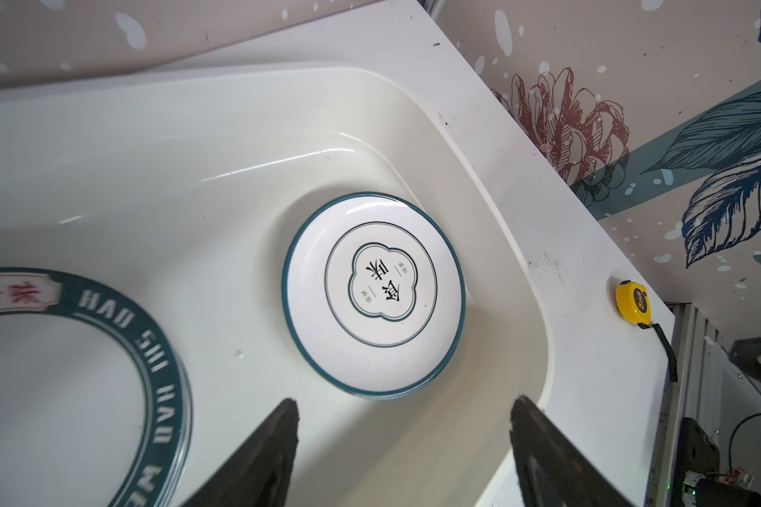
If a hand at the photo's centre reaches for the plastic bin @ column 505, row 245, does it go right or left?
Right
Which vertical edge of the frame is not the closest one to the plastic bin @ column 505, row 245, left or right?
Left
